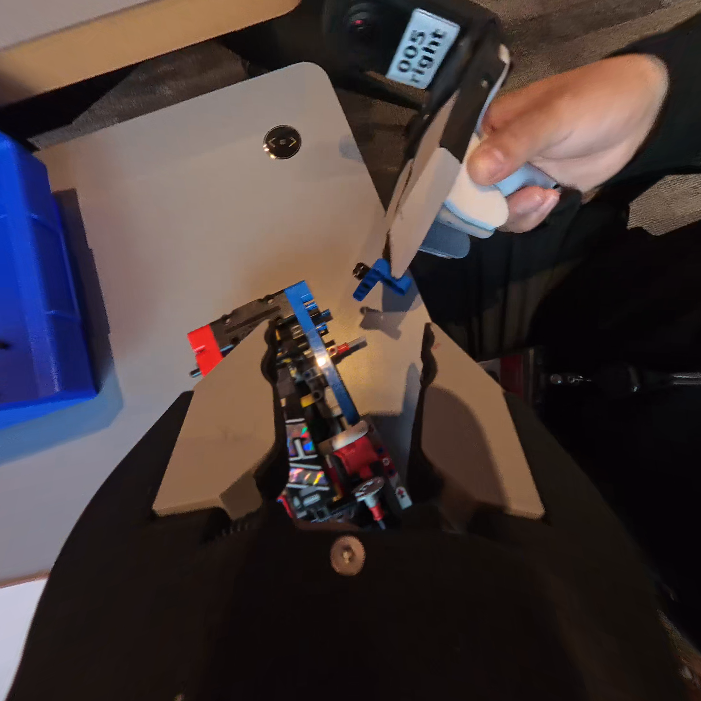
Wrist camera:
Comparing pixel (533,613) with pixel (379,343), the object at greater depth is pixel (379,343).
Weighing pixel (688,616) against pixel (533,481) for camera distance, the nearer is pixel (533,481).
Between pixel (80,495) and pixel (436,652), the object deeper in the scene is pixel (80,495).
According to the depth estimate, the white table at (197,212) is 263 millimetres from the camera.
